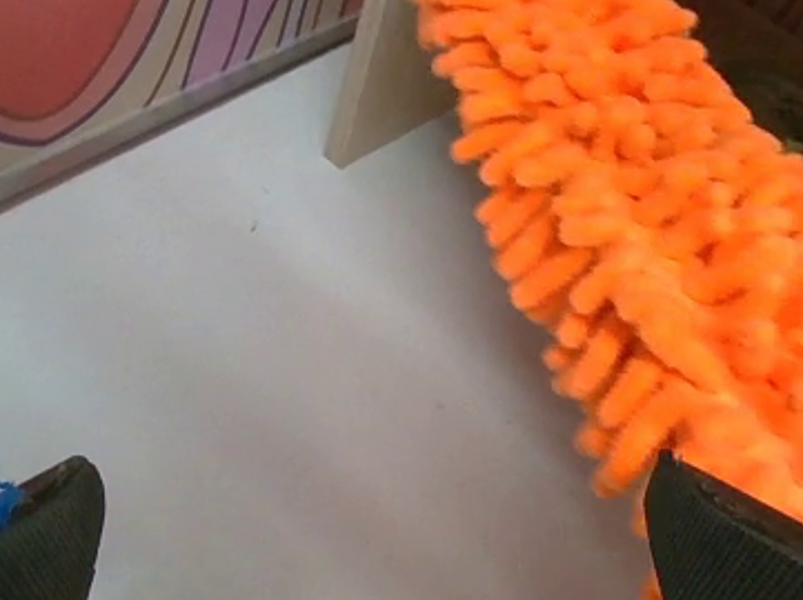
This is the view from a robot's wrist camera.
Right now, the wooden leg at pixel (390, 94) is 0.270 meters from the gripper tips.
